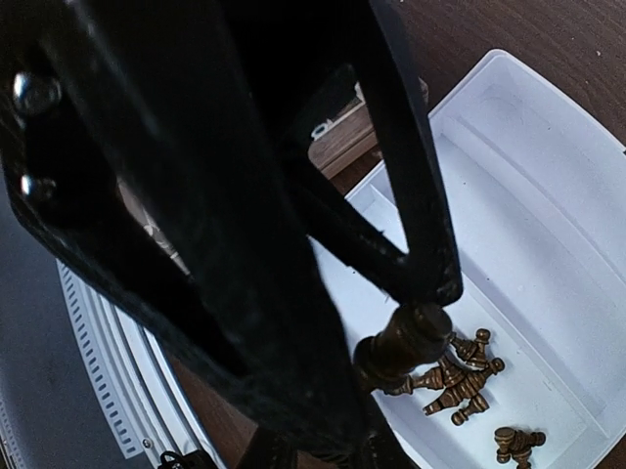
- distance from camera to the spot at pixel (504, 398)?
(A) 0.19 m
(B) 0.13 m
- A
- The spot at pixel (502, 394) — depth?
(A) 0.19 m
(B) 0.42 m
- A
- Distance from the spot at pixel (243, 321) to the spot at pixel (381, 136)?
(A) 0.05 m
(B) 0.02 m
- A
- Range to the spot at pixel (473, 289)?
(A) 0.15 m
(B) 0.32 m
(C) 0.22 m
- C
- The spot at pixel (237, 419) or the spot at pixel (95, 61): which one is nearer the camera?
(A) the spot at pixel (237, 419)
(B) the spot at pixel (95, 61)
- B
